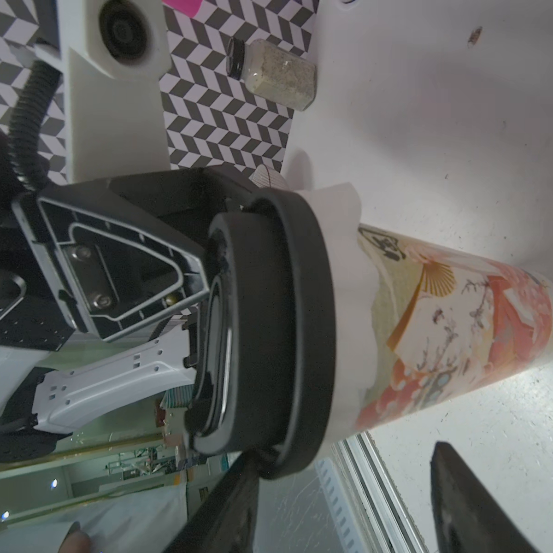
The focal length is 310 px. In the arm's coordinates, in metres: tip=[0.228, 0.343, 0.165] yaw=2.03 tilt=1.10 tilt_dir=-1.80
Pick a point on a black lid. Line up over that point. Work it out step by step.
Black lid: pixel (231, 70)
Going straight down, the gripper lands at: (550, 405)
Error right in the image ≈ -0.262 m
Error up in the image ≈ 0.334 m
Image right, in the arm's axes = (cos(yaw), sin(yaw)) = (cos(2.03), sin(2.03)) = (-0.443, 0.896)
Image up, in the arm's axes = (-sin(yaw), cos(yaw)) = (-0.896, -0.443)
Move = error right × image right + error up × image up = -0.262 × (-0.443, 0.896) + 0.334 × (-0.896, -0.443) = (-0.183, -0.383) m
New position = tip + move = (0.228, 0.343) + (-0.183, -0.383) = (0.045, -0.040) m
Distance to move = √((-0.183)² + (-0.383)²) = 0.424 m
Lined up already (within 0.02 m)? 0.424 ≥ 0.02, so no
